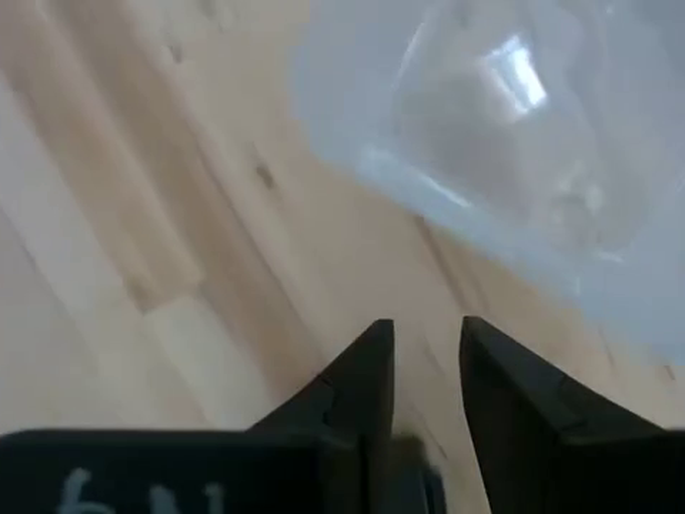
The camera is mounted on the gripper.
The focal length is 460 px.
How far into the scene is the surface at (94, 69), counting from the camera?
Answer: 25.3 cm
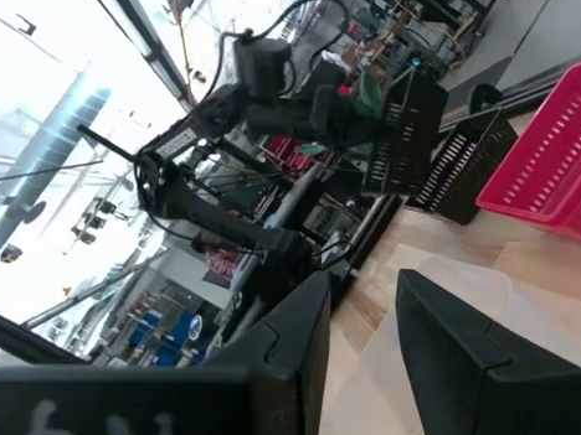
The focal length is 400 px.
How far into the scene is the surface at (271, 360), counting from the camera?
Answer: 6.1 cm
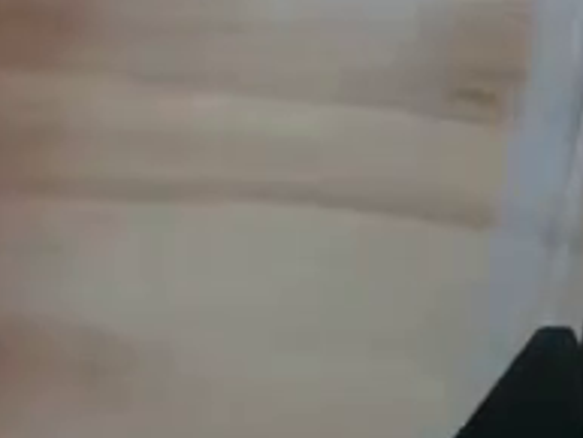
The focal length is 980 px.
How far into the scene is the surface at (360, 77), counting from the camera?
Answer: 17.1 cm
